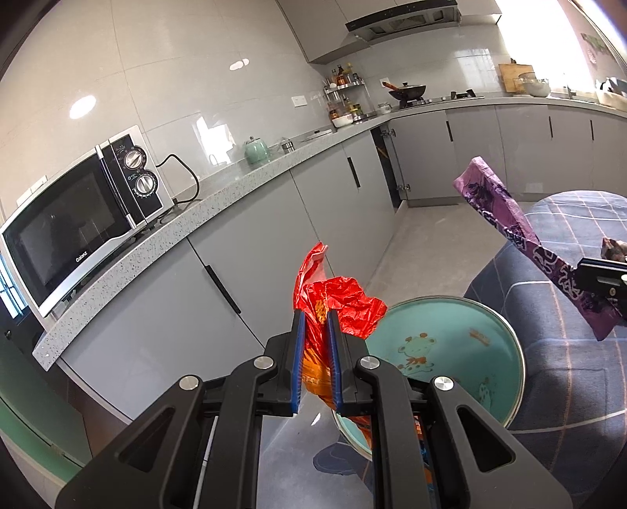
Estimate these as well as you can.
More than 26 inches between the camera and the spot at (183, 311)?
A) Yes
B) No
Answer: B)
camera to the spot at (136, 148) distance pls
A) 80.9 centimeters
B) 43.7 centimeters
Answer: B)
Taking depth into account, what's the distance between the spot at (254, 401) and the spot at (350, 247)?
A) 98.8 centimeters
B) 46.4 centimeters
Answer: A)
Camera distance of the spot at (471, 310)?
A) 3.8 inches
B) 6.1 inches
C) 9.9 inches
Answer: C)
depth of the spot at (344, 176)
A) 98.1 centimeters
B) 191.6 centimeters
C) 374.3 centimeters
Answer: A)
